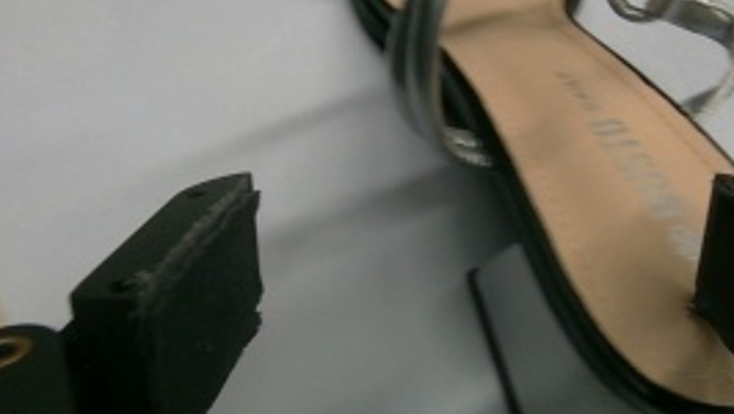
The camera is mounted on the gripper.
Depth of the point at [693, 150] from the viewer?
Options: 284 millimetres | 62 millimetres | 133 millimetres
133 millimetres
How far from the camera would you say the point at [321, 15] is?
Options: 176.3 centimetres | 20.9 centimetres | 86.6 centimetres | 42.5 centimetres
20.9 centimetres
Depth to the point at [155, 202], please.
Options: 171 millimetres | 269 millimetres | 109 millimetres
171 millimetres
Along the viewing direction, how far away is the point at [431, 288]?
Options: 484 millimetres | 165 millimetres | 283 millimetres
165 millimetres
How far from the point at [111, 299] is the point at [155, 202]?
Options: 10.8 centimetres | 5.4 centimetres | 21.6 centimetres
10.8 centimetres
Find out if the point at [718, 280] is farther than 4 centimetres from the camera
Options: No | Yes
Yes
